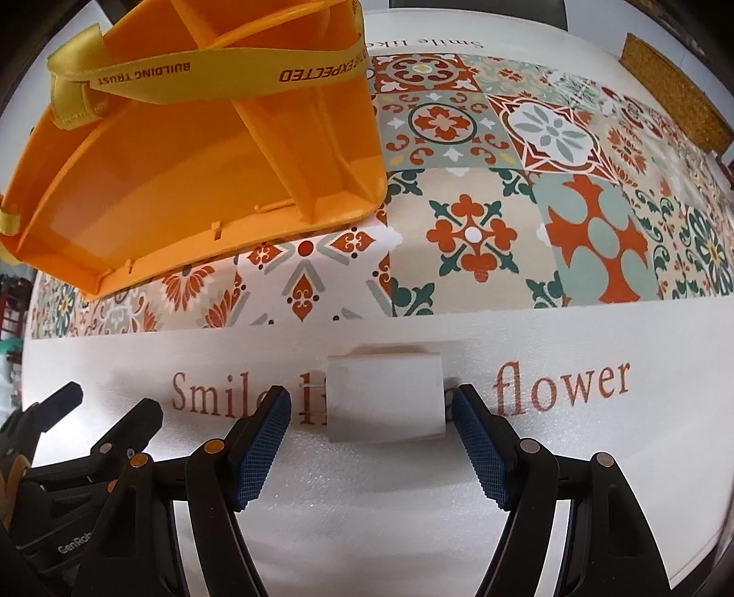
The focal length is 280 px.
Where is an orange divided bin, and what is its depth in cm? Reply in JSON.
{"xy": [183, 160], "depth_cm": 9.1}
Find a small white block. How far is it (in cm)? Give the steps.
Pixel: (385, 400)
Edges: (326, 396), (444, 392)
Span in the image = √((444 − 326)² + (396 − 392)²) = 118 px
Physical span ≈ 4.5 cm
Distance from the camera = focal length × physical span ÷ span in the image = 280 × 4.5 ÷ 118 = 10.7 cm
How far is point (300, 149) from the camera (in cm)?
10.1
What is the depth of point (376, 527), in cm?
11.0
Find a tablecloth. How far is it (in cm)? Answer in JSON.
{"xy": [596, 239], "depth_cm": 12.8}
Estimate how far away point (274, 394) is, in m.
0.107
